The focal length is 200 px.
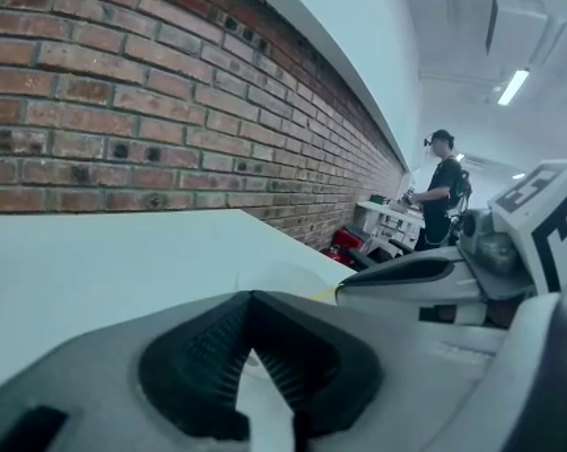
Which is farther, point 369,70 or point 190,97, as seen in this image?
point 369,70

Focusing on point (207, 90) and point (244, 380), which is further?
point (207, 90)

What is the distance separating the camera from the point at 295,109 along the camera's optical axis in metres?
0.71

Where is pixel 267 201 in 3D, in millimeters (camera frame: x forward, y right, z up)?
(781, -61, 96)

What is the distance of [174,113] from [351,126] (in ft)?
3.66

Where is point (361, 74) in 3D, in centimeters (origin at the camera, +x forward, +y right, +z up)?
(74.7, 38.5, 67.3)

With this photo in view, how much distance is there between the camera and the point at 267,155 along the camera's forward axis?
0.69 m

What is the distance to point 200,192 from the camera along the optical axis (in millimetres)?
529

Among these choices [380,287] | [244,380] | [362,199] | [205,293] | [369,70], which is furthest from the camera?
[362,199]

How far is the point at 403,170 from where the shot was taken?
3693 millimetres

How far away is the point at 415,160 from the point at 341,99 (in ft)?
11.57

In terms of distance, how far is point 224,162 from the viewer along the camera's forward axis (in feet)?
1.81

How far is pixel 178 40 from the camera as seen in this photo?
0.30m

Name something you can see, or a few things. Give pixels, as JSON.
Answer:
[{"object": "spoon", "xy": [326, 293]}, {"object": "person", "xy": [443, 179]}]

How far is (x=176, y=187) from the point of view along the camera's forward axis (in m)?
0.47

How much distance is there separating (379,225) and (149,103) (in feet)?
6.60

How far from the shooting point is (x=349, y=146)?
1.23m

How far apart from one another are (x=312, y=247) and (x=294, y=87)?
0.94 meters
